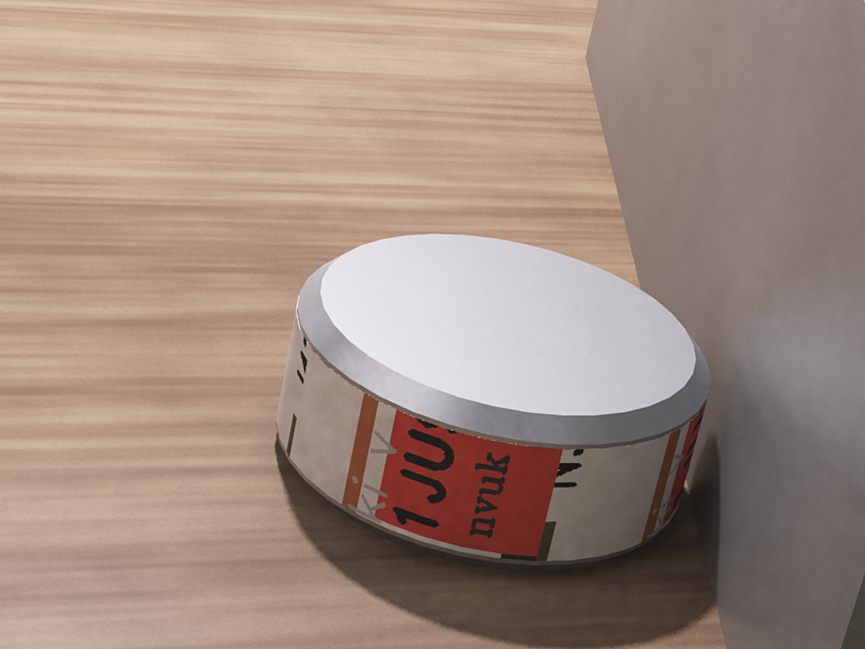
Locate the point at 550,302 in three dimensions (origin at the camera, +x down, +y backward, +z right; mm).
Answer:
(-5, -493, 24)

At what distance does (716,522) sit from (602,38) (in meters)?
0.265

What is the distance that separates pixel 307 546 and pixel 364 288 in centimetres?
5.6

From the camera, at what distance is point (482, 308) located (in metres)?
0.484

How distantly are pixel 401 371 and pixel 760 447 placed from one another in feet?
0.227

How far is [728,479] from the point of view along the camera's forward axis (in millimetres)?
473

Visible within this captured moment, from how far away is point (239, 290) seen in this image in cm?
55.0

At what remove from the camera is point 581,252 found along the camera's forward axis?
1.988 ft

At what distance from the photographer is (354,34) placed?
0.719m

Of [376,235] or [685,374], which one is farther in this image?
[376,235]

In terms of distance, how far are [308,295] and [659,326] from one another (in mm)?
73

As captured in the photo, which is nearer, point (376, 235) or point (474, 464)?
point (474, 464)

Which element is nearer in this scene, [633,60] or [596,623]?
[596,623]

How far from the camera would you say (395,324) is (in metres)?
0.470

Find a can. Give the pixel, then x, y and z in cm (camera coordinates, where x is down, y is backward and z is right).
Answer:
[491, 402], at (1.5, -44.9, 1.1)

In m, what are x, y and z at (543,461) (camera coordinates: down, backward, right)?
(0.026, -0.449, 0.021)

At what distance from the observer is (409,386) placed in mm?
451

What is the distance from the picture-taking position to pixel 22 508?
0.451 meters
